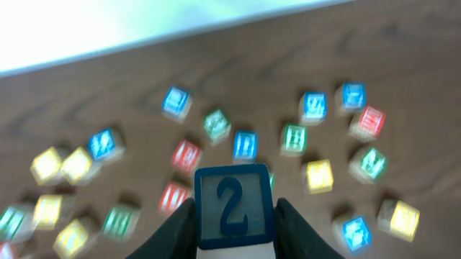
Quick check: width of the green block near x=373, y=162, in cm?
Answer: About 3.2cm.
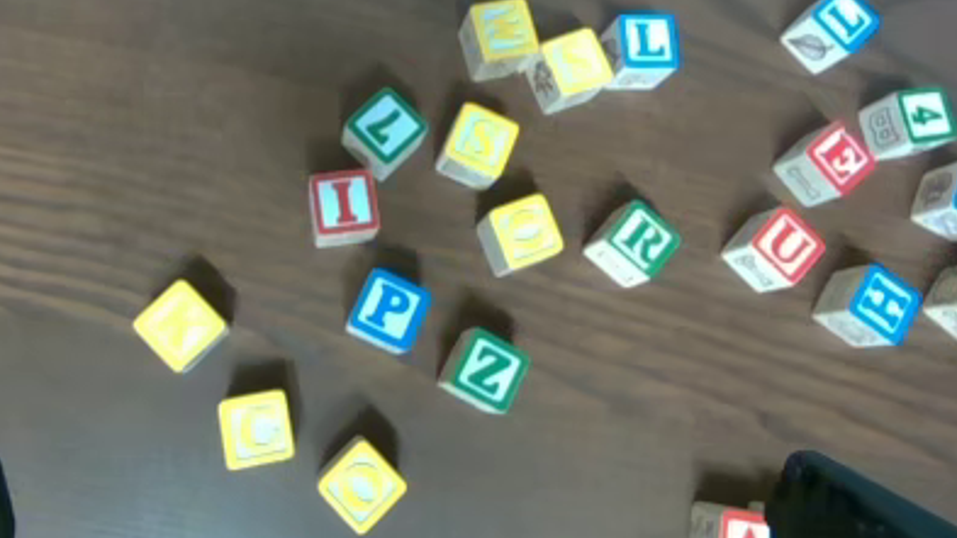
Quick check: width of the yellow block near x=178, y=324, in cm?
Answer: About 3.2cm.
